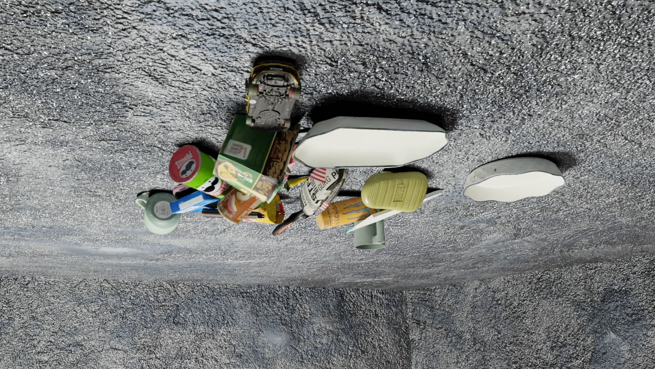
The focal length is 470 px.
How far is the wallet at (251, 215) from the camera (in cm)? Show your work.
Edges: (201, 212), (262, 214)
Real span across the line of sight ≈ 13.6 cm
Apparent span = sqrt((262 - 201)^2 + (214 - 212)^2) = 61 px
Distance = focal length * real span / apparent span = 470 * 13.6 / 61 = 104.8 cm
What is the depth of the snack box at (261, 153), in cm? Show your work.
Edges: (295, 125), (267, 201)
Real span across the line of sight ≈ 13.0 cm
Apparent span = sqrt((295 - 267)^2 + (201 - 125)^2) = 81 px
Distance = focal length * real span / apparent span = 470 * 13.0 / 81 = 75.4 cm
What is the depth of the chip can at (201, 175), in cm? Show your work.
Edges: (169, 163), (230, 185)
Real span across the line of sight ≈ 12.7 cm
Apparent span = sqrt((230 - 169)^2 + (185 - 163)^2) = 65 px
Distance = focal length * real span / apparent span = 470 * 12.7 / 65 = 91.8 cm
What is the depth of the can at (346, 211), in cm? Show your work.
Edges: (316, 222), (376, 209)
Real span across the line of sight ≈ 14.7 cm
Apparent span = sqrt((376 - 316)^2 + (222 - 209)^2) = 61 px
Distance = focal length * real span / apparent span = 470 * 14.7 / 61 = 113.3 cm
